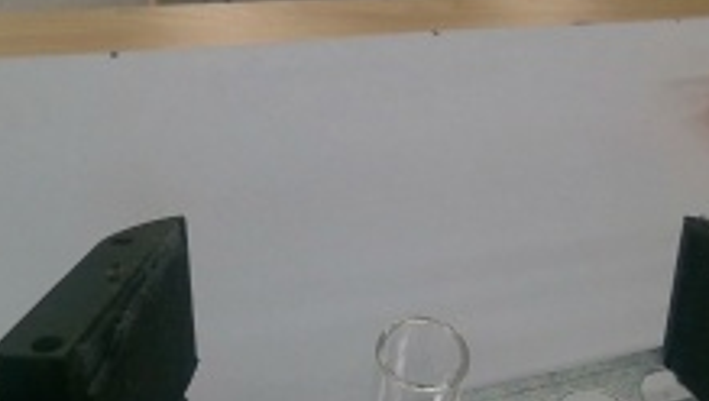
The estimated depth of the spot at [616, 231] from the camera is 323 mm.
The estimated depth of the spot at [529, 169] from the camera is 354 mm.
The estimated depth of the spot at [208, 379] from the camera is 235 mm.
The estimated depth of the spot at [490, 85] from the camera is 417 mm.
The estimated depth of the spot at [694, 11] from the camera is 597 mm.
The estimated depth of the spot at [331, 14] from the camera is 514 mm.
